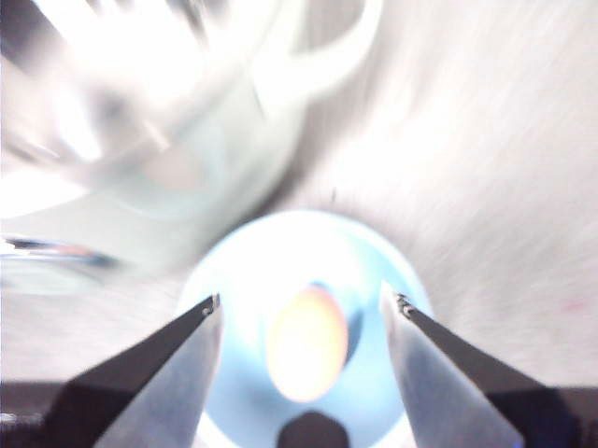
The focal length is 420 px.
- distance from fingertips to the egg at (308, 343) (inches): 3.4
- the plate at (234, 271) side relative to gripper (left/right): left
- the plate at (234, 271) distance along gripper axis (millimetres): 81
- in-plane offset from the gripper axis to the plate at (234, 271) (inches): 1.5 to the left, 1.2 down
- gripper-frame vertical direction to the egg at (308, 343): down
